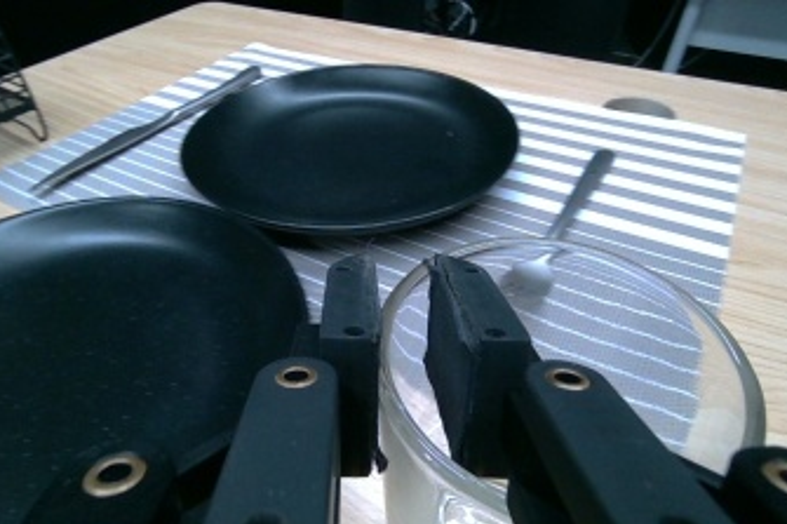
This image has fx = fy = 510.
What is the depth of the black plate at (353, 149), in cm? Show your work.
Actual size ≈ 20.4 cm
Opposite edges: (182, 150), (515, 150)
Size in pixels = 515 - 182 = 333 px
Distance = focal length * actual size / size in pixels = 510 * 20.4 / 333 = 31.2 cm
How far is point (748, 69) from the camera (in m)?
1.666
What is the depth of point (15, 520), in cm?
16.7
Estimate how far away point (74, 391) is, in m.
0.203
